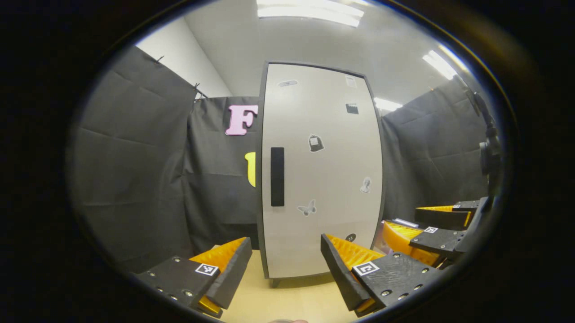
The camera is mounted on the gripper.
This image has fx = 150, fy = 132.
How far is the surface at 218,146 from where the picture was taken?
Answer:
111.3 centimeters
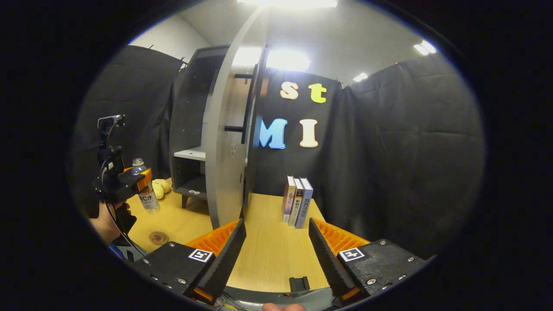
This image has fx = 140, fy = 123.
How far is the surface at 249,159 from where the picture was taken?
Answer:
53.1 centimeters
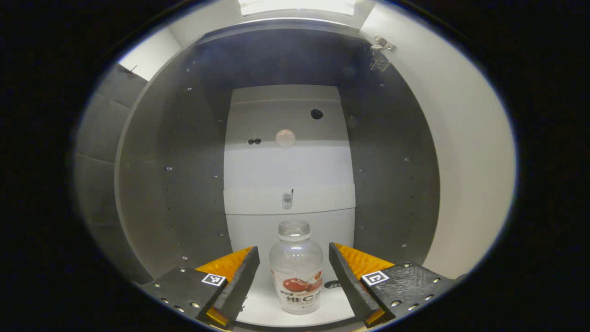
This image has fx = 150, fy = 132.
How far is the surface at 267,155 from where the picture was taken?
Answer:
43.8 centimeters
